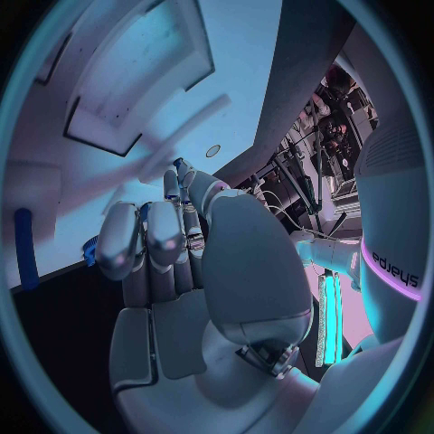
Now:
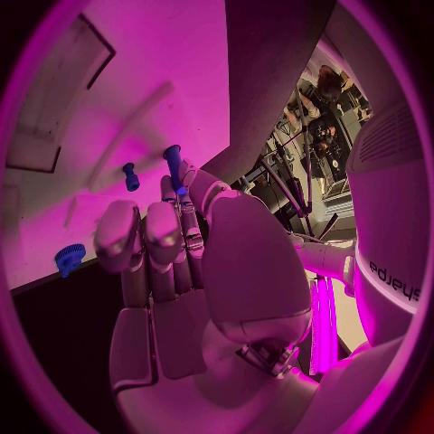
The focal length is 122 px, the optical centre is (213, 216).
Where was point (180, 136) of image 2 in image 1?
[222, 137]
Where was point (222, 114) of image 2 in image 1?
[254, 121]
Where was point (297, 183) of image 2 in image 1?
[307, 180]
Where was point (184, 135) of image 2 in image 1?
[224, 137]
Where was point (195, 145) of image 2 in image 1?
[229, 145]
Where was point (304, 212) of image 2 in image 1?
[314, 209]
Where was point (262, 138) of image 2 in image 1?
[279, 139]
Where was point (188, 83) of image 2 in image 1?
[238, 97]
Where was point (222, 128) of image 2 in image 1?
[251, 132]
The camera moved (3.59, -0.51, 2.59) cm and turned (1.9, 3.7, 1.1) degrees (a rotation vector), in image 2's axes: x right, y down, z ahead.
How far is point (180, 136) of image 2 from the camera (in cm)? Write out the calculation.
In image 1: (222, 137)
Lens distortion: too large to triangulate
Estimated depth ≈ 12.0 cm
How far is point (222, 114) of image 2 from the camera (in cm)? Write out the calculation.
In image 1: (254, 121)
Lens distortion: too large to triangulate
Estimated depth ≈ 13.1 cm
